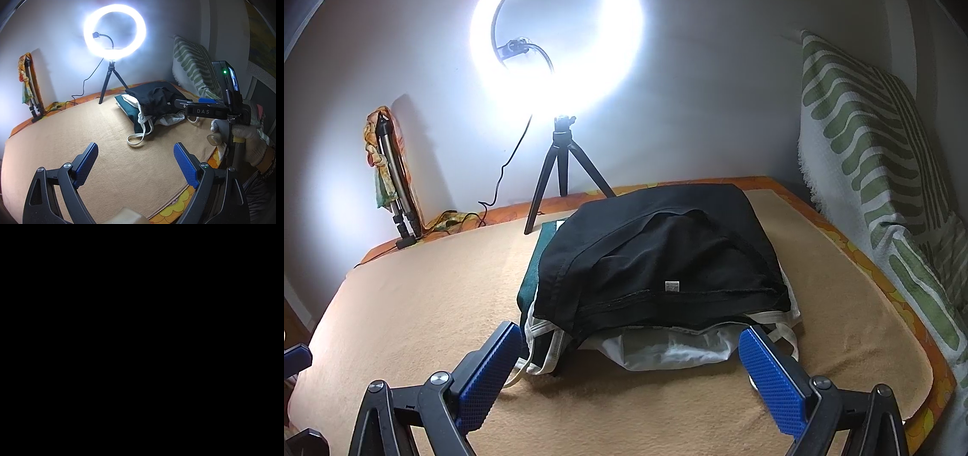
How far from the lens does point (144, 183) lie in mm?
203

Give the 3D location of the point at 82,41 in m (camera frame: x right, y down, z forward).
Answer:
(-0.256, -0.346, 0.368)

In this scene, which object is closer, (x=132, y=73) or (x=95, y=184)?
(x=95, y=184)

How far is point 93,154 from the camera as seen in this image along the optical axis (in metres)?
0.093

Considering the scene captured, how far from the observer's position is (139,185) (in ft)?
0.655

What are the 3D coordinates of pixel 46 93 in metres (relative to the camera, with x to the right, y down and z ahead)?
(-0.462, -0.107, 0.394)

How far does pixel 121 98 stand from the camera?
0.400 meters

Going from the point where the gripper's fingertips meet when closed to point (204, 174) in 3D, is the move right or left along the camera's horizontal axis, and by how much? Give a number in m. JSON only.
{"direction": "right", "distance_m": 0.050}

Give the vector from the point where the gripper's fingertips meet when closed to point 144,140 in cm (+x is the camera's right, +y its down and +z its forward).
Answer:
(2.6, 4.1, 17.2)

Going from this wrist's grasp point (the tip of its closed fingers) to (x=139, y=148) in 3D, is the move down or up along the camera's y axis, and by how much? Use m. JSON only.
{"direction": "down", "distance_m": 0.059}

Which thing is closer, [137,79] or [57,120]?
[57,120]

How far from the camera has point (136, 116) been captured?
0.308 metres

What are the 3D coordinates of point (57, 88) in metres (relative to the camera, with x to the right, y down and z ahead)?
(-0.405, -0.132, 0.425)

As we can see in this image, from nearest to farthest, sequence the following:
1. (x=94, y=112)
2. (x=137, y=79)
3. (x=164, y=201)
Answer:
(x=164, y=201)
(x=94, y=112)
(x=137, y=79)

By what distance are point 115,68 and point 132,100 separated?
31.1 cm

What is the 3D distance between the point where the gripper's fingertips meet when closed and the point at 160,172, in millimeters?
155

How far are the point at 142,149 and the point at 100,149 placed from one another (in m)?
0.118

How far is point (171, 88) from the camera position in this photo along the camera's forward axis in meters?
0.420

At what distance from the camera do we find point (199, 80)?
0.593 metres

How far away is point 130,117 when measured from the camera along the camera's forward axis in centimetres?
31.6

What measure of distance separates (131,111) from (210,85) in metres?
0.760

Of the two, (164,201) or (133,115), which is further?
(133,115)

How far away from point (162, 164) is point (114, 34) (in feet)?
1.645

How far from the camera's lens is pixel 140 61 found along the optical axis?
616 mm

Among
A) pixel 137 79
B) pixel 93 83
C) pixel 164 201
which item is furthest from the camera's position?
pixel 137 79

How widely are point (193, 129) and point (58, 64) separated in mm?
649

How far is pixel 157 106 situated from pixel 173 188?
0.760ft
